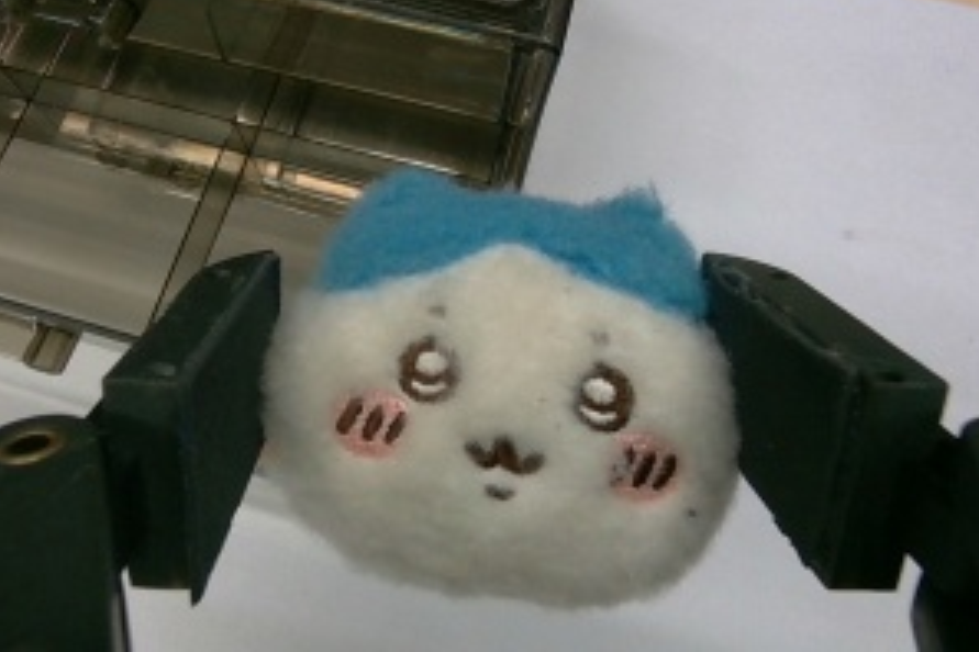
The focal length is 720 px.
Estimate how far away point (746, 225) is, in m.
0.244
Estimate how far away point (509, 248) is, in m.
0.071
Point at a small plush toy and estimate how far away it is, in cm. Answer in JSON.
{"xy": [502, 439], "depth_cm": 6.8}
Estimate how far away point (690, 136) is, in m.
0.259
